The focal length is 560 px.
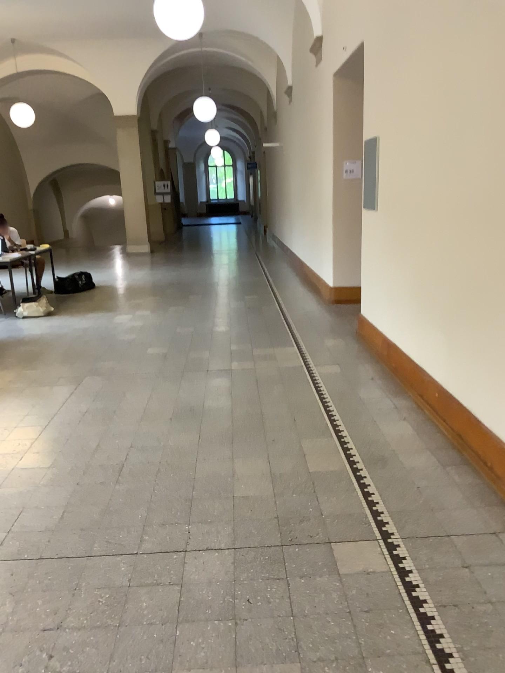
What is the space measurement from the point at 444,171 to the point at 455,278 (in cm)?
63

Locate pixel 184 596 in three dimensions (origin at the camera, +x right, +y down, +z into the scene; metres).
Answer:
(-0.25, 0.98, 2.06)

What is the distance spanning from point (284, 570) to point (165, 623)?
1.61ft

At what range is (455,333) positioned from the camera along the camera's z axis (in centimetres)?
323

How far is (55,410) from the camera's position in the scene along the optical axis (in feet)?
12.8

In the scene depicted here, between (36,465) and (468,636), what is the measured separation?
2.30 m

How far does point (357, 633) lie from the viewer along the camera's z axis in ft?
6.11

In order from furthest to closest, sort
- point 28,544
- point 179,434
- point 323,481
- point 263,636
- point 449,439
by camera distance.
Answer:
point 179,434, point 449,439, point 323,481, point 28,544, point 263,636

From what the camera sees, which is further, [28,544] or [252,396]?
[252,396]

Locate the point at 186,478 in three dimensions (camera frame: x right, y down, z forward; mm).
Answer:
(-337, 778, 2918)

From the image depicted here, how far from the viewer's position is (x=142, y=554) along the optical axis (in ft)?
7.56

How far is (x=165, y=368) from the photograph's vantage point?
186 inches

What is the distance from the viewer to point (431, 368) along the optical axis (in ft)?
12.0

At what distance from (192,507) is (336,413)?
4.51 feet

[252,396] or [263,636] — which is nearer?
[263,636]

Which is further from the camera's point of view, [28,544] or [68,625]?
[28,544]

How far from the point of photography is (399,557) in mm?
2217

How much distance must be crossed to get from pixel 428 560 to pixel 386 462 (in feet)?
2.70

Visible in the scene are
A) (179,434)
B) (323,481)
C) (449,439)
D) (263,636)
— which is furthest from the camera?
(179,434)

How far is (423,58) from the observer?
11.3 feet

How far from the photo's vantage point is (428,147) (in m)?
3.45

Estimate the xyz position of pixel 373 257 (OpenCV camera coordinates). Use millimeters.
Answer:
(1088, -637, 4992)

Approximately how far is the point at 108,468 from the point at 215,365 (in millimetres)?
1839
